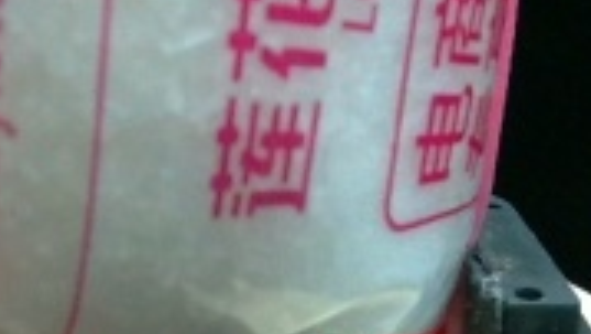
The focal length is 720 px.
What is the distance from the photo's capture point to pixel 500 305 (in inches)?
2.90

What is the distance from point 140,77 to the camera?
0.176 ft

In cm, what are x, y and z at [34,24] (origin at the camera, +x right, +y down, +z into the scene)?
(-1.7, -0.9, 4.9)

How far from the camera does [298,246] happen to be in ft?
0.219

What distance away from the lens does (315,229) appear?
66 millimetres

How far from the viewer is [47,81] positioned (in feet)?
0.167

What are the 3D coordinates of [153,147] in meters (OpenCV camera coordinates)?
(-0.011, -0.001, 0.056)

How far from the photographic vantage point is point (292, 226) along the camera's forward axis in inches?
2.57

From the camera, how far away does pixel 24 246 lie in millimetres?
56

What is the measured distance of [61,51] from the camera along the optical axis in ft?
0.165

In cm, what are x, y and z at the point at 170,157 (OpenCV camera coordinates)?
(-1.0, -0.1, 5.7)

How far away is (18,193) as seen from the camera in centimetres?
5.3

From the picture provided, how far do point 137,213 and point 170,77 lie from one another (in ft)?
0.038
